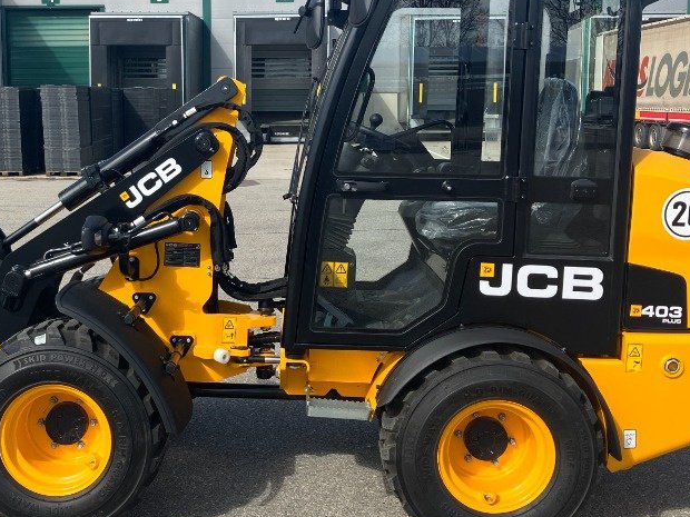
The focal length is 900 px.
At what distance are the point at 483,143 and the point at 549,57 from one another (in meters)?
0.44

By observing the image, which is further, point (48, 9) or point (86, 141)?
point (48, 9)

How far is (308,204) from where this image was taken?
3861 millimetres

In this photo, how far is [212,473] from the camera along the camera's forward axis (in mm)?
4535

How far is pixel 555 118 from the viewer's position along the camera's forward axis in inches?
152

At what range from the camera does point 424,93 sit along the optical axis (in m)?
3.81

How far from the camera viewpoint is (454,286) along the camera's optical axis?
395 centimetres

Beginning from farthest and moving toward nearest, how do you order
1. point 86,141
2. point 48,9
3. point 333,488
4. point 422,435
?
point 48,9, point 86,141, point 333,488, point 422,435

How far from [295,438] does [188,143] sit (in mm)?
1877

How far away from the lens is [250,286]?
4752mm

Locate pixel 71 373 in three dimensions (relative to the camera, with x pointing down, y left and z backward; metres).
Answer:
(0.48, 1.15, -3.72)

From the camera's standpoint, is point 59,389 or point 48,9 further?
point 48,9

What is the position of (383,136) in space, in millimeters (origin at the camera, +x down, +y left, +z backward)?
(-522, -160, -3870)

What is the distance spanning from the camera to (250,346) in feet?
14.2

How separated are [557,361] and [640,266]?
21.2 inches

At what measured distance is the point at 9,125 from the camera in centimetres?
1856

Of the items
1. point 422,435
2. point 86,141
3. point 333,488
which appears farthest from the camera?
point 86,141

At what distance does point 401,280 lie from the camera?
4069mm

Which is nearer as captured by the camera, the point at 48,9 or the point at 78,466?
the point at 78,466

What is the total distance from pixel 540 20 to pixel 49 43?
103 feet

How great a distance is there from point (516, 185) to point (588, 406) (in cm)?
95

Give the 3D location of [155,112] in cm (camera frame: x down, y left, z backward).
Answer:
(-371, 482, -2251)

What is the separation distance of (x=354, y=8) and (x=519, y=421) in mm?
1864
